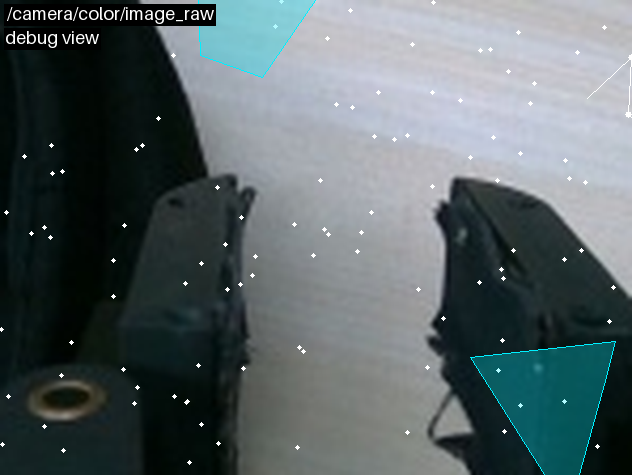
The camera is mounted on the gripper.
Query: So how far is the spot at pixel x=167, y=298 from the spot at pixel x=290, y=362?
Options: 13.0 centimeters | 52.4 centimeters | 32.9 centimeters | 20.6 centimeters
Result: 13.0 centimeters
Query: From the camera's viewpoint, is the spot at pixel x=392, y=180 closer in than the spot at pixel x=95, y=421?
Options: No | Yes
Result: No
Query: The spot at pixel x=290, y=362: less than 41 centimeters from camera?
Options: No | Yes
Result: Yes
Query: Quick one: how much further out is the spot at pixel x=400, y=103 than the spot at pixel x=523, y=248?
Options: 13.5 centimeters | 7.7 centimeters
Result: 13.5 centimeters
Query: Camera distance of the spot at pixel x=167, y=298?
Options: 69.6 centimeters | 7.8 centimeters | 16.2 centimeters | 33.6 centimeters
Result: 7.8 centimeters
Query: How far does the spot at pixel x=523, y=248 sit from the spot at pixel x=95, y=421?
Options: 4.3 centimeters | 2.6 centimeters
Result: 4.3 centimeters
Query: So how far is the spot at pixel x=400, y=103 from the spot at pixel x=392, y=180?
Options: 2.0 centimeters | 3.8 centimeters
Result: 2.0 centimeters
